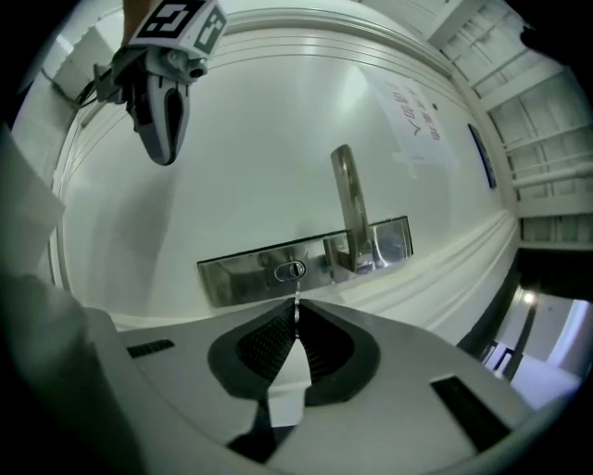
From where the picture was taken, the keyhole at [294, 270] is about 0.183 m away.
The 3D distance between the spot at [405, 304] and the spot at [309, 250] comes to 0.169 m.
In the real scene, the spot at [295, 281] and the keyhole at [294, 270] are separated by 0.015 m, point to point.
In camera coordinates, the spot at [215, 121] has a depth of 0.184 m.
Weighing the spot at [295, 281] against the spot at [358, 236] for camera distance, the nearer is the spot at [358, 236].
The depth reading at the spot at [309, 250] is 0.185 m.
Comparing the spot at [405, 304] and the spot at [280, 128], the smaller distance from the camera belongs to the spot at [405, 304].
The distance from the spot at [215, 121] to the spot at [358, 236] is 0.287 m.
